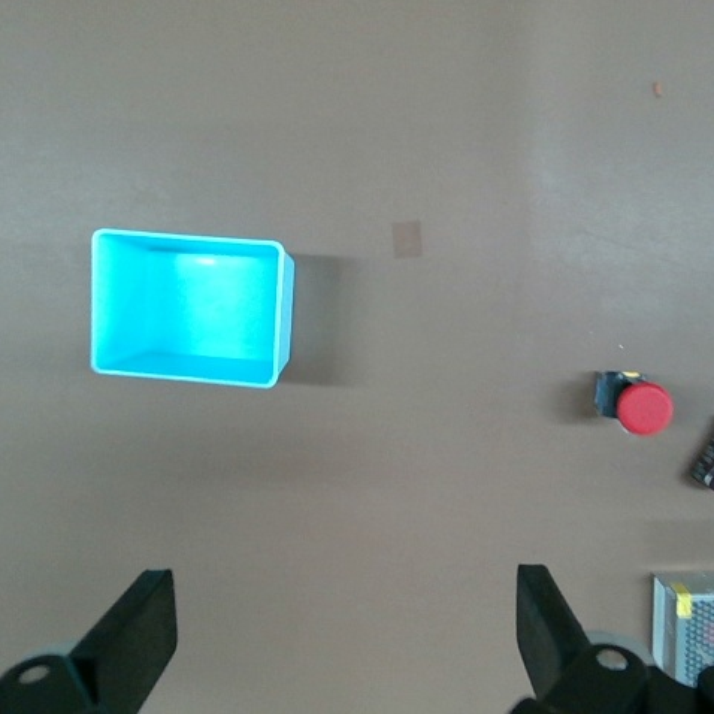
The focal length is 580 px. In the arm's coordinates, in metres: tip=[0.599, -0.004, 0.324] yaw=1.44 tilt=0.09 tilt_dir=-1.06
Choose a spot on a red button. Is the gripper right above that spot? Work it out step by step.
Red button: pixel (644, 407)
Going straight down, the gripper lands at: (400, 380)
Offset right in the picture ≈ 0.177 m
Offset up in the picture ≈ -0.007 m
Picture right, in the arm's axes = (cos(yaw), sin(yaw)) = (cos(1.44), sin(1.44)) = (0.130, 0.991)
Picture up, in the arm's axes = (-sin(yaw), cos(yaw)) = (-0.991, 0.130)
Move = offset right × picture right + offset up × picture up = 0.177 × (0.130, 0.991) + (-0.007) × (-0.991, 0.130) = (0.030, 0.174) m
New position = tip + move = (0.599, -0.004) + (0.030, 0.174) = (0.629, 0.170) m
Length of the move = √(0.030² + 0.174²) = 0.177 m
Lined up (within 0.02 m)? 0.177 ≥ 0.02, so no
